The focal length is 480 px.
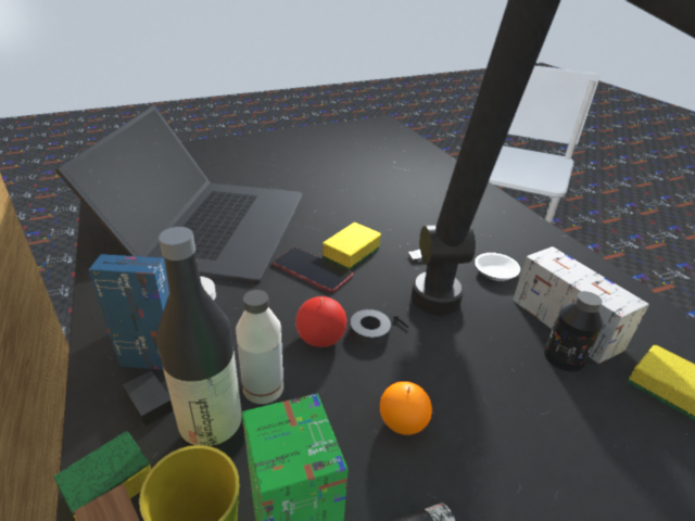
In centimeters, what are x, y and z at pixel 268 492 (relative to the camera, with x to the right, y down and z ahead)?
(-5.7, 16.5, 34.0)

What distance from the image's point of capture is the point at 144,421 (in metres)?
0.597

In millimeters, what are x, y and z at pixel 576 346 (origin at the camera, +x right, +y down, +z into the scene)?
(312, 119, 699)

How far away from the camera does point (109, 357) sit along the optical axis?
0.691 metres

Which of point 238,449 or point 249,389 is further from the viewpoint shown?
point 249,389

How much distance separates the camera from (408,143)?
55.98 inches

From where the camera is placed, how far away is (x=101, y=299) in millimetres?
605

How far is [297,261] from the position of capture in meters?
0.903

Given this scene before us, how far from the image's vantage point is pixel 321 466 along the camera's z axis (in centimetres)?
35.9

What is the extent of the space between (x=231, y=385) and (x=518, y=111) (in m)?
2.261

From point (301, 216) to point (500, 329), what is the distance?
18.83 inches

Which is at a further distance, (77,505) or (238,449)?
(238,449)

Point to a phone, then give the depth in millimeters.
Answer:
[313, 269], 883 millimeters

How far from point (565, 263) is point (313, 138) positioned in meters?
0.865

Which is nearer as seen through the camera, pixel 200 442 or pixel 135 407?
pixel 200 442

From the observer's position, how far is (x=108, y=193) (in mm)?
850

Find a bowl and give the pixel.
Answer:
(496, 266)

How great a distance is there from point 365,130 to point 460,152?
905mm

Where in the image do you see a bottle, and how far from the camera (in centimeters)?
(198,353), 45.9 centimeters

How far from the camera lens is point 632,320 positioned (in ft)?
2.351
